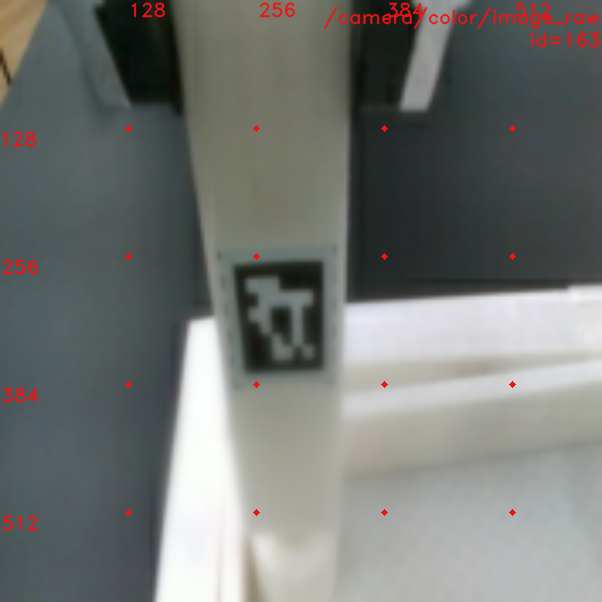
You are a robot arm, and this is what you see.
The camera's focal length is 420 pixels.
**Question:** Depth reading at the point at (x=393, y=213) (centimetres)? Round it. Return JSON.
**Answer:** {"result_cm": 26}

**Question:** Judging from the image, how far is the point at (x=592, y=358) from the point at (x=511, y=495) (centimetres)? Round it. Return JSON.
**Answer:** {"result_cm": 5}

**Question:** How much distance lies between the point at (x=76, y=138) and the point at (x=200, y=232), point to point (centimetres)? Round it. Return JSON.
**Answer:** {"result_cm": 11}

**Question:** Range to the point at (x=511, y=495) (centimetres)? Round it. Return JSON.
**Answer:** {"result_cm": 18}

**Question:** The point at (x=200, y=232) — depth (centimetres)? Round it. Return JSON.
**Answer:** {"result_cm": 26}

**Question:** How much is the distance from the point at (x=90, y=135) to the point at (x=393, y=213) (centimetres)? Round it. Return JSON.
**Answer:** {"result_cm": 21}

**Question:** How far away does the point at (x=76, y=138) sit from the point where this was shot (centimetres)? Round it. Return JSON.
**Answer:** {"result_cm": 30}

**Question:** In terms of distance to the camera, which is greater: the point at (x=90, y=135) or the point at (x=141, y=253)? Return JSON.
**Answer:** {"result": "point at (x=90, y=135)"}

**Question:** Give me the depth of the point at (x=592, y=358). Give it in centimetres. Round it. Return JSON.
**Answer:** {"result_cm": 18}

